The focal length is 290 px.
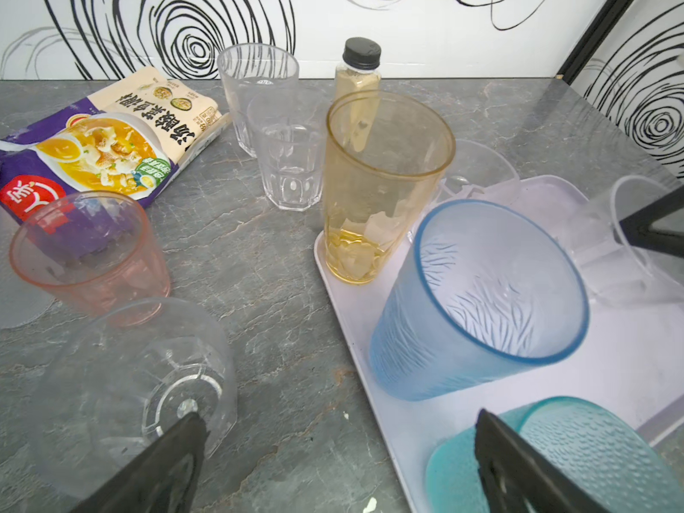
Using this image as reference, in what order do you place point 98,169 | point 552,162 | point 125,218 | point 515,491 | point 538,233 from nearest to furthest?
1. point 515,491
2. point 538,233
3. point 125,218
4. point 98,169
5. point 552,162

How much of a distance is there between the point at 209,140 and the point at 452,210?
303 mm

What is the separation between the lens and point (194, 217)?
0.298 metres

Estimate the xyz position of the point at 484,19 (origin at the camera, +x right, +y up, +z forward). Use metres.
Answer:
(0.257, 0.401, 0.526)

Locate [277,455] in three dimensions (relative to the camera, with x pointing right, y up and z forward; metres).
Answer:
(-0.046, -0.132, 0.202)

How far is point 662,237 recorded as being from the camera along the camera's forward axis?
0.203 metres

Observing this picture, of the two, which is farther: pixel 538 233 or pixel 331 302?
pixel 331 302

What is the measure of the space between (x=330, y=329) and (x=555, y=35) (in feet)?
2.388

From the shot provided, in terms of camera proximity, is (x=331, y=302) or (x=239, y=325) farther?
(x=331, y=302)

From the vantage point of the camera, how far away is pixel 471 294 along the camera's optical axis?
0.653 ft

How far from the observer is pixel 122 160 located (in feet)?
0.992

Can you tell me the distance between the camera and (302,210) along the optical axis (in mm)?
325

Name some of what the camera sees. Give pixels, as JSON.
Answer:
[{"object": "tipped clear glass", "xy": [145, 377]}, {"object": "pink glass", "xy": [88, 257]}]

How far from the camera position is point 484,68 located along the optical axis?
59.7 centimetres

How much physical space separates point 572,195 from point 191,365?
0.495 meters

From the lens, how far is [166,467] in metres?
0.072

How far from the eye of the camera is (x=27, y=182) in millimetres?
279

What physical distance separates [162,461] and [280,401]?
0.159 metres
